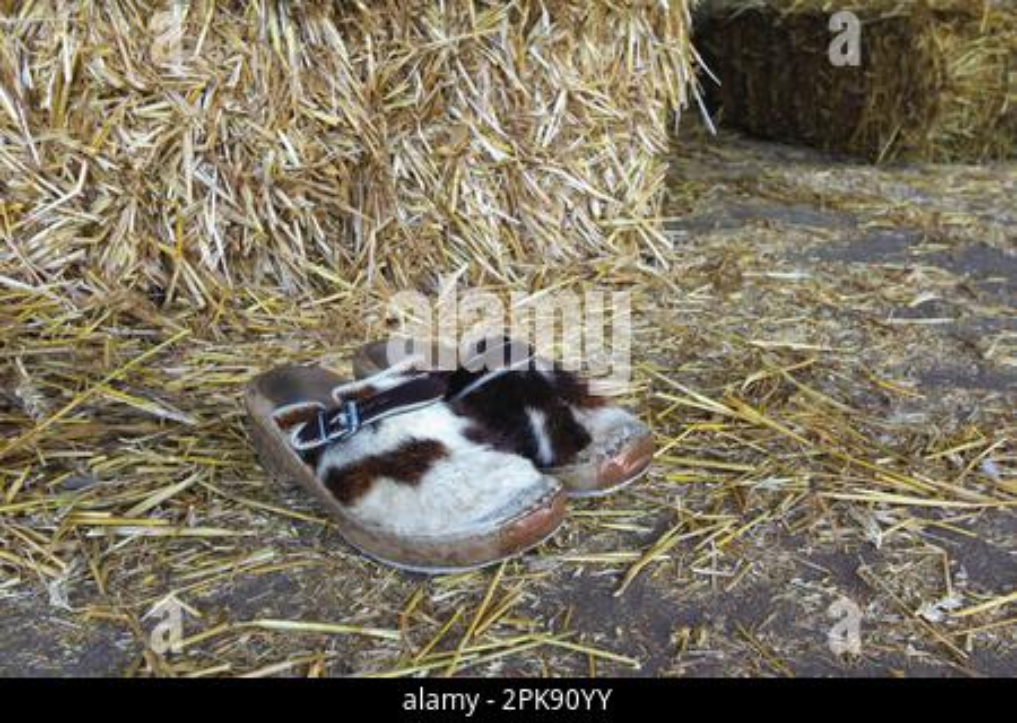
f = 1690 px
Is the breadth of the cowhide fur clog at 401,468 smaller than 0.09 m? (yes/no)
No

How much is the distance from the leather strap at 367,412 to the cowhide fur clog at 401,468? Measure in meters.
Approximately 0.045 m.

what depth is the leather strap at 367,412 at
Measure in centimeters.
Maybe 110.1 cm.

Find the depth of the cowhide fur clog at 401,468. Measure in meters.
1.086 m.

